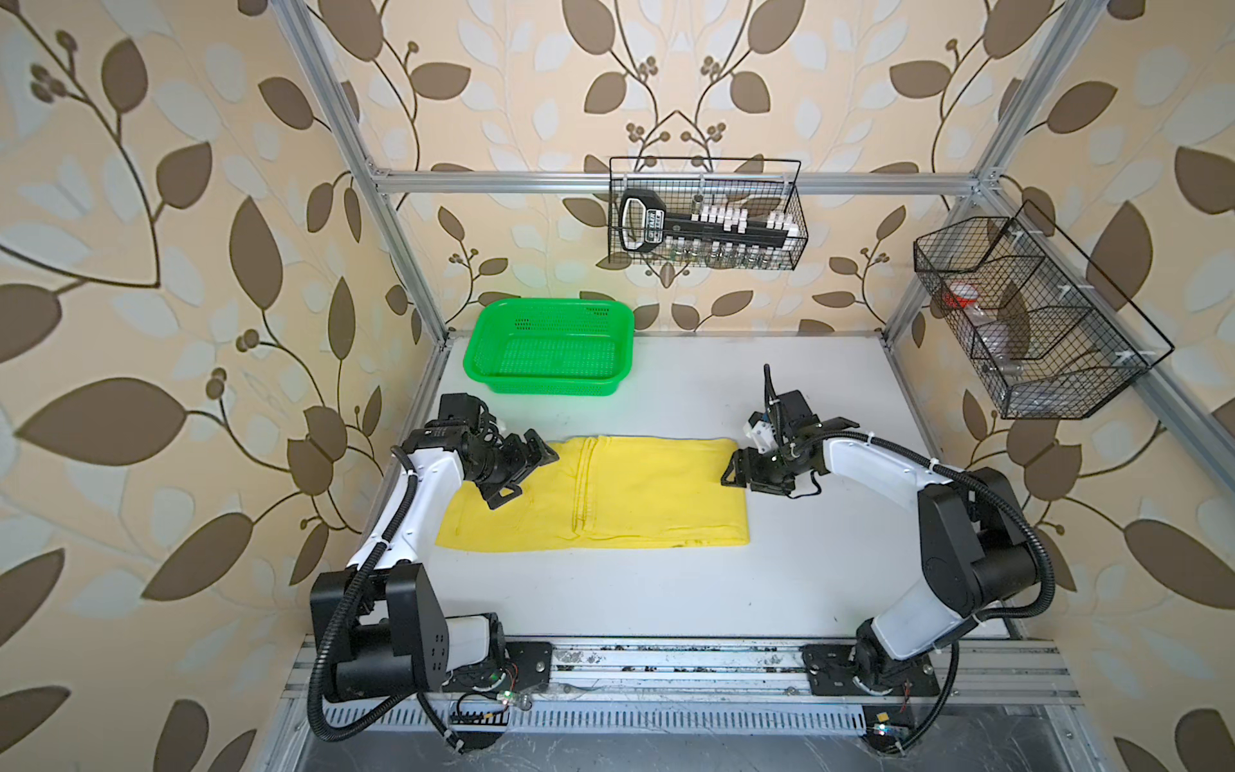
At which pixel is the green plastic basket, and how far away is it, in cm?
(520, 345), 120.5 cm
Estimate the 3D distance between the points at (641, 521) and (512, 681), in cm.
33.2
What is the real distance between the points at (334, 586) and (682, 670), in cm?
56.7
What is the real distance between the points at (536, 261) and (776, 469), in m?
0.697
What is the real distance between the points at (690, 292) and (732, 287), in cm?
10.4
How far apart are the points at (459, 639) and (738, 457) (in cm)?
51.2
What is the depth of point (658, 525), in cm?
89.4
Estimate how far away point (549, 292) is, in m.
1.165
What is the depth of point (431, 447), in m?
0.589
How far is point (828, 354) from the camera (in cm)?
122.5
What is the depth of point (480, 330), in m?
1.124
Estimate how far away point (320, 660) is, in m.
0.368
